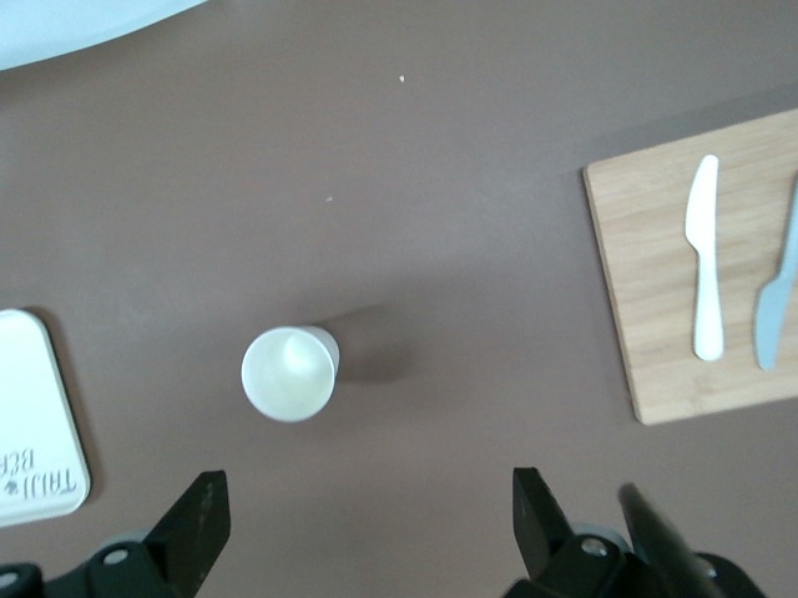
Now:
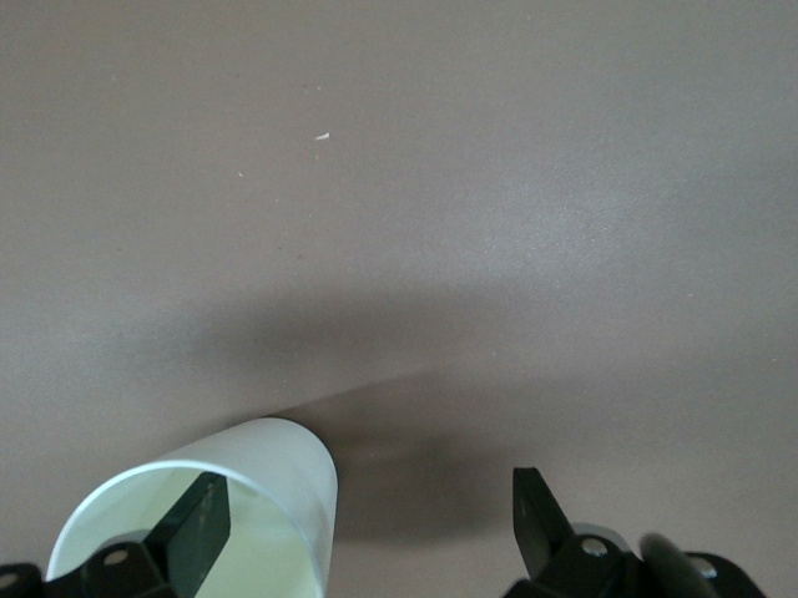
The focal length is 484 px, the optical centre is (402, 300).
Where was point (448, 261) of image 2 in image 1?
[389, 253]
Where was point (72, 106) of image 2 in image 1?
[216, 183]
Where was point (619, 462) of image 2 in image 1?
[465, 341]
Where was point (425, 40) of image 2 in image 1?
[377, 154]
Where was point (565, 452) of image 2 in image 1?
[442, 337]
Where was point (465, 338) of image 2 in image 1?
[397, 287]
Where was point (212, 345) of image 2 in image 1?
[284, 293]
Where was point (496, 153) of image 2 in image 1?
[409, 205]
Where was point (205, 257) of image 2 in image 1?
[279, 253]
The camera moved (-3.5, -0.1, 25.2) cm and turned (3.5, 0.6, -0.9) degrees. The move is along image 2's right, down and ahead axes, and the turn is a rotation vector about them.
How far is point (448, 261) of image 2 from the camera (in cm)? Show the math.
Same point in image 1: (389, 253)
Lens distortion: small
With the camera's turn undone = (389, 253) rotated by (-3.5, -0.6, 0.9) degrees = (384, 282)
Parallax in x = 384 - 448 = -64 px
Pixels from centre = 384 - 402 = -18 px
Depth = (focal length * move right - pixels from centre * move ahead) / parallax = (484 * (-3.5) - (-18) * 25.2) / (-64) = (-1694 - (-453.6)) / (-64) = -1240.4 / (-64) = 19.4 cm
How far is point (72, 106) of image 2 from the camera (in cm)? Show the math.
Same point in image 1: (216, 183)
Lens distortion: small
With the camera's turn undone = (216, 183) rotated by (-3.5, -0.6, 0.9) degrees = (214, 211)
Parallax in x = 214 - 72 = 142 px
Pixels from centre = 214 - 402 = -188 px
Depth = (focal length * move right - pixels from centre * move ahead) / parallax = (484 * (-3.5) - (-188) * 25.2) / 142 = (-1694 - (-4737.6)) / 142 = 3043.6 / 142 = 21.4 cm
